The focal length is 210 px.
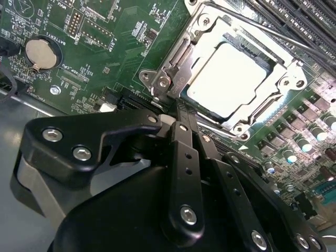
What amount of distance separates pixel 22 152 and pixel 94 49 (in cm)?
9.3

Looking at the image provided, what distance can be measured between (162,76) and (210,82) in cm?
3.2

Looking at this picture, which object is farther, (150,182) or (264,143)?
(264,143)

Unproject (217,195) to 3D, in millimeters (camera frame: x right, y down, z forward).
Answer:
(20, 29, 85)

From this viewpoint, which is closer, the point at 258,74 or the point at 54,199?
the point at 54,199

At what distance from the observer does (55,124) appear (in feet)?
0.245

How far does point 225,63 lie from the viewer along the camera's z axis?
0.133 metres

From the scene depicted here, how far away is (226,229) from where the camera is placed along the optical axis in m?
0.071

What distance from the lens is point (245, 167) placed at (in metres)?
0.114

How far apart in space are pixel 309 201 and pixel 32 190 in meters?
0.230

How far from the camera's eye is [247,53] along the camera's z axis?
131 millimetres

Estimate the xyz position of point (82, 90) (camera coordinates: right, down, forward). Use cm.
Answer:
(-6.3, -2.6, 15.6)

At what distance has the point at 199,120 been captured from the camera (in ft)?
0.539

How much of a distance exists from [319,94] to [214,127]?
0.078m

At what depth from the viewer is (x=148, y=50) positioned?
138 mm

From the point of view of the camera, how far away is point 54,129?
0.073 meters

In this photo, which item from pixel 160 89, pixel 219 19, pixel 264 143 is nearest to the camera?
pixel 219 19
